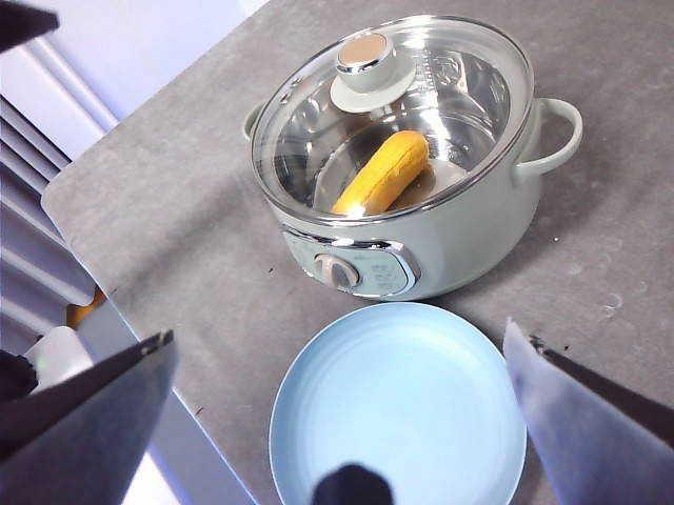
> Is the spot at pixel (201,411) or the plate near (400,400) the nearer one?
plate near (400,400)
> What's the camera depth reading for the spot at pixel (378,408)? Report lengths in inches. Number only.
16
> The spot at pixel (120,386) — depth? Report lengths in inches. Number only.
4
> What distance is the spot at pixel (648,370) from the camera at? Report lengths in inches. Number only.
14
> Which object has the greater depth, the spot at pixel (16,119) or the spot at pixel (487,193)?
spot at pixel (16,119)
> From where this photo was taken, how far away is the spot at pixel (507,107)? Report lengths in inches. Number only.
15
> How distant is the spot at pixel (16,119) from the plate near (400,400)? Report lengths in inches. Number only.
54
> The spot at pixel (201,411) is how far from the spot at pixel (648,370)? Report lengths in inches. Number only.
15
